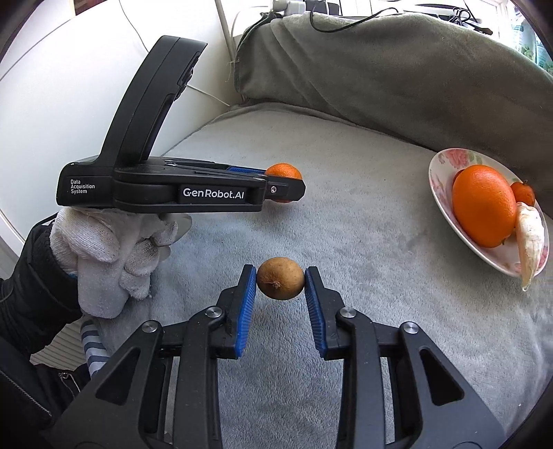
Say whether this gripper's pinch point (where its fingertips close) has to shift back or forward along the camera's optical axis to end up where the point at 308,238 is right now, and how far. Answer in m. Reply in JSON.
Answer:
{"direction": "forward", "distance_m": 0.051}

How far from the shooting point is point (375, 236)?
167 millimetres

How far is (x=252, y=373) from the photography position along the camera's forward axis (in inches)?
4.32

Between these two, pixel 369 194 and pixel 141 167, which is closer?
pixel 141 167

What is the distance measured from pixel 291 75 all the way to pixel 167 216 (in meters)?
0.335

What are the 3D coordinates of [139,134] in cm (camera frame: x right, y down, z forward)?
(-7.0, -4.3, 8.6)

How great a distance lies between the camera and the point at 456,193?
13.8 cm

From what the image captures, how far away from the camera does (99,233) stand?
0.096 meters

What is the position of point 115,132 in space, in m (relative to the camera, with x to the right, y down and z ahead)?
(-0.081, -0.043, 0.078)

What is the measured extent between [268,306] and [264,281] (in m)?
0.042

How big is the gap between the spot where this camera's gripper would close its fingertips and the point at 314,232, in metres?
0.067

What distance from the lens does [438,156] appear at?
0.177 m

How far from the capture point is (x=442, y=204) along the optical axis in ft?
0.468

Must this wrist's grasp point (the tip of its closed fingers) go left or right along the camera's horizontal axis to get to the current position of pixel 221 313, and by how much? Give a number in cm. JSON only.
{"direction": "left", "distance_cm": 2.3}

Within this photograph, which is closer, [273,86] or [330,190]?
[330,190]

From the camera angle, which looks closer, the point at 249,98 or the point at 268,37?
the point at 268,37

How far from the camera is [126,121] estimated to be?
0.079m

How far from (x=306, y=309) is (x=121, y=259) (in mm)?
131

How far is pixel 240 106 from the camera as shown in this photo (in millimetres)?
431

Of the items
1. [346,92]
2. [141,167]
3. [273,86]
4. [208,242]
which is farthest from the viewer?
[273,86]

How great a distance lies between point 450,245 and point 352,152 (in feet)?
0.547

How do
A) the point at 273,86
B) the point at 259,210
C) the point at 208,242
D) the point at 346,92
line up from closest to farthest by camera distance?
the point at 259,210 → the point at 208,242 → the point at 346,92 → the point at 273,86

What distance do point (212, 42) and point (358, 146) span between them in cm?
39.5

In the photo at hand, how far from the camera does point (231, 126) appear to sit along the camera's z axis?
381 millimetres

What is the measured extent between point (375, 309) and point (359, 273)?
0.105 ft

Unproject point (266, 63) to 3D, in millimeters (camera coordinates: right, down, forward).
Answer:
(-21, -300, 332)

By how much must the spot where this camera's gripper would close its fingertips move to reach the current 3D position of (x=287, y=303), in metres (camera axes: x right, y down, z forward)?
(0.006, 0.024, 0.012)
